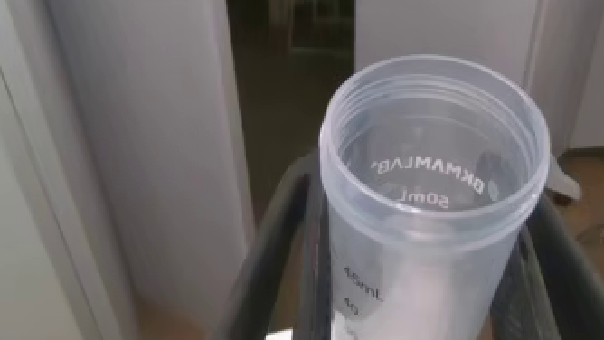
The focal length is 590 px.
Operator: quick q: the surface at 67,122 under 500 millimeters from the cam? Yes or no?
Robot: No.
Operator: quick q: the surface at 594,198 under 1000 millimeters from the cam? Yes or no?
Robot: No.
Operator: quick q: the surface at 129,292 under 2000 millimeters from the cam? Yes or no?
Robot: Yes.
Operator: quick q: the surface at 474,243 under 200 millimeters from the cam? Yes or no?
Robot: Yes.
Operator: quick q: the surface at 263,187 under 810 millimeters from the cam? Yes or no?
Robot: No.
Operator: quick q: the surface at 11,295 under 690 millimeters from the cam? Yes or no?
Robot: No.
